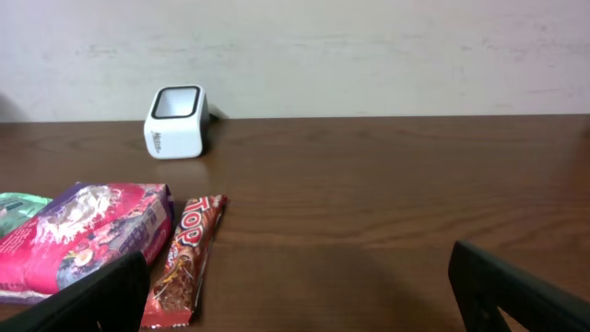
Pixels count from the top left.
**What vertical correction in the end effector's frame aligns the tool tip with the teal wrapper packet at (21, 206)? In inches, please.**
Down: 4.3 inches.

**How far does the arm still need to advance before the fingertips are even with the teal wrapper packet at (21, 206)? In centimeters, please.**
Approximately 20.7 centimeters.

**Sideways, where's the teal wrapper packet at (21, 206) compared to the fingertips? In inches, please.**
Left: 11.9 inches.

